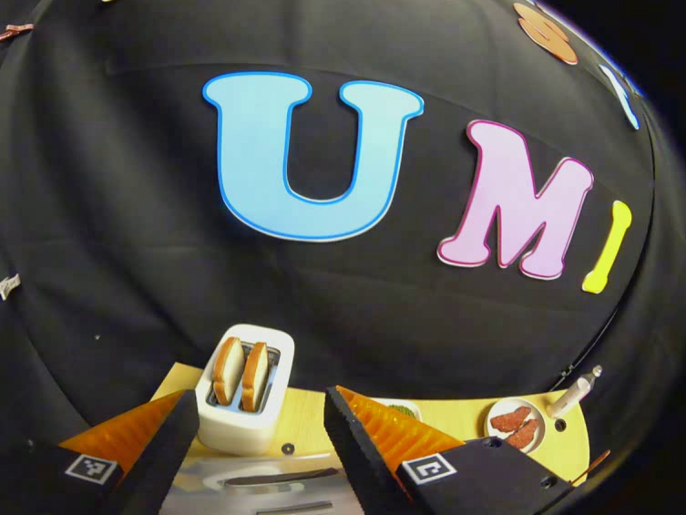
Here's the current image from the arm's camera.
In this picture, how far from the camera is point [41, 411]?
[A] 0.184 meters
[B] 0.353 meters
B
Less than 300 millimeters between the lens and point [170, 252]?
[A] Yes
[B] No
B
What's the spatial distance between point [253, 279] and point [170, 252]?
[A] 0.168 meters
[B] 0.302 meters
A
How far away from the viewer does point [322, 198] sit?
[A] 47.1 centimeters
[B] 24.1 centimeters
A
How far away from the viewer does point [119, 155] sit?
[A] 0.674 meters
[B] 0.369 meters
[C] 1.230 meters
B
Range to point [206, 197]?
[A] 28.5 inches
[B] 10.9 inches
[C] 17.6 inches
C
